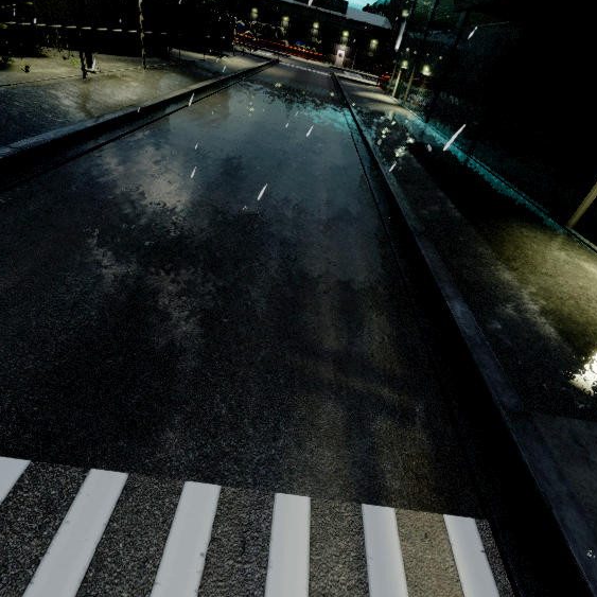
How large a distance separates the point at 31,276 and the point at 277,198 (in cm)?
470

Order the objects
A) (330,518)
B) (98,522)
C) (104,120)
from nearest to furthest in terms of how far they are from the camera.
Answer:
(98,522) < (330,518) < (104,120)

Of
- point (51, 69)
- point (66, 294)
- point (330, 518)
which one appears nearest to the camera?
point (330, 518)

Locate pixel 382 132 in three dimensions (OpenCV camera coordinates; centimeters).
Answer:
(451, -894, 1794)

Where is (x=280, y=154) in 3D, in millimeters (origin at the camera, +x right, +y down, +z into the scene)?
(-531, -4361, 10179)

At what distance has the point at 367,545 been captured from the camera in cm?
254

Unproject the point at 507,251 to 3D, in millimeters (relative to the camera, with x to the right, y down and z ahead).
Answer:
(4735, -1061, 7557)

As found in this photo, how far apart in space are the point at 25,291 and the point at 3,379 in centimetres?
127

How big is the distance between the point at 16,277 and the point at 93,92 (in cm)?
1101

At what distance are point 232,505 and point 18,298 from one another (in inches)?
127

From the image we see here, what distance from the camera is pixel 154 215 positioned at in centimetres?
578

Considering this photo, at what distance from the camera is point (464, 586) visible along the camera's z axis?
2450 millimetres

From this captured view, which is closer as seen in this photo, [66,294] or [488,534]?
[488,534]

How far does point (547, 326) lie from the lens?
564cm

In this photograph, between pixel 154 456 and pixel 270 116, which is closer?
pixel 154 456

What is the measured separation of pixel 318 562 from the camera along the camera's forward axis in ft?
7.89

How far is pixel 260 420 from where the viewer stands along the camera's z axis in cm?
318

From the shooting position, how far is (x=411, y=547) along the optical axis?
2.58 meters

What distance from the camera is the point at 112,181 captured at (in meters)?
6.49

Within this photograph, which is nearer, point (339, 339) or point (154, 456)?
point (154, 456)

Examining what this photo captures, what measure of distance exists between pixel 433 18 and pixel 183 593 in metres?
34.1

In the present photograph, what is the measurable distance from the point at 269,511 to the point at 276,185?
698cm

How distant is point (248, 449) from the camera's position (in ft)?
9.66
